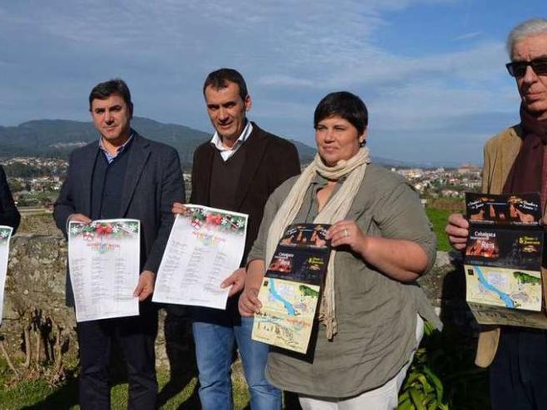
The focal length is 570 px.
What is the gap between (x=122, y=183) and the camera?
3900 mm

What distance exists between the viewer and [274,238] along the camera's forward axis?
300cm

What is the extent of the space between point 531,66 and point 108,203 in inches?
108

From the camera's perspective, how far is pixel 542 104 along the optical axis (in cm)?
240

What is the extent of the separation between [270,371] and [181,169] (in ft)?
5.46

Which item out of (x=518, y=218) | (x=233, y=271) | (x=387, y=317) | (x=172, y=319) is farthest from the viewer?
(x=172, y=319)

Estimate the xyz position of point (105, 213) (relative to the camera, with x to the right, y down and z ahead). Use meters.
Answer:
(-1.14, 0.06, 3.89)

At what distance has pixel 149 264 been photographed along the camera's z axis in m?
3.75

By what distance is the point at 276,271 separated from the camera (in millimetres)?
2774

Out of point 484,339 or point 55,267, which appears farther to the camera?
point 55,267

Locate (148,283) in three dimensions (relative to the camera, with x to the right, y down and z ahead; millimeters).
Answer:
(-809, 511, 3696)

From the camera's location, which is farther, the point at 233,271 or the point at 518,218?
the point at 233,271

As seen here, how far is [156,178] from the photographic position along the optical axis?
3.92 meters

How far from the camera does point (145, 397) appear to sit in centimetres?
390

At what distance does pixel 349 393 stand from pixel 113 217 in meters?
2.03

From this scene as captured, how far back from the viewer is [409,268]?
2.75 m

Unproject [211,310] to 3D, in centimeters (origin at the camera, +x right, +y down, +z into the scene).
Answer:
(-41, 70, 377)

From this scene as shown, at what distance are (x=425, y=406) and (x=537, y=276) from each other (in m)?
2.13

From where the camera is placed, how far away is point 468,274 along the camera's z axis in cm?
245

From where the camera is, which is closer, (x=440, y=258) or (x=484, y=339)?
(x=484, y=339)

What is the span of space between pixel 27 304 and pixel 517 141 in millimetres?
4872

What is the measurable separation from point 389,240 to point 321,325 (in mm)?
541

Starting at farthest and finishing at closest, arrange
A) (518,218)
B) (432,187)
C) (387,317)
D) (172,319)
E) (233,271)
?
1. (432,187)
2. (172,319)
3. (233,271)
4. (387,317)
5. (518,218)
